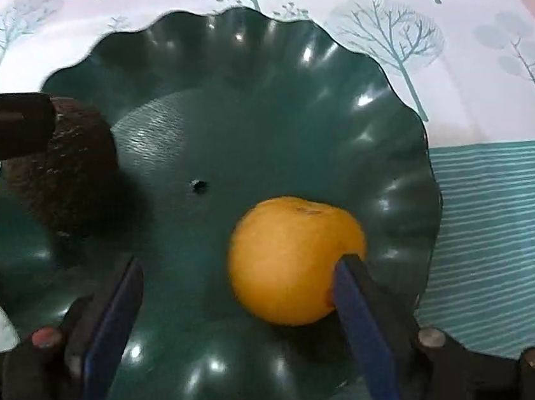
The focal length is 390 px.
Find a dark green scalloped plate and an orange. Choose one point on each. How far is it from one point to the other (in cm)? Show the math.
Dark green scalloped plate: at (237, 102), depth: about 23.0 cm
Orange: at (287, 245), depth: about 13.8 cm
Gap in the image plane: about 6.8 cm
Depth gap = 23.0 - 13.8 = 9.2 cm
Distance = sqrt(gap in the image plane^2 + depth gap^2) = sqrt(6.8^2 + 9.2^2) = 11.4 cm
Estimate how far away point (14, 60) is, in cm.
28.2
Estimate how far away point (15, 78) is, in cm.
27.0
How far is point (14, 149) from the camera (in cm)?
10.4
